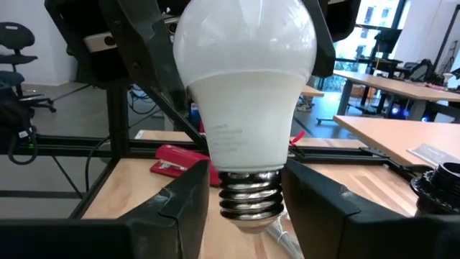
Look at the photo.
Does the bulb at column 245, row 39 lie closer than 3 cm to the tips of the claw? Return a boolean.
False
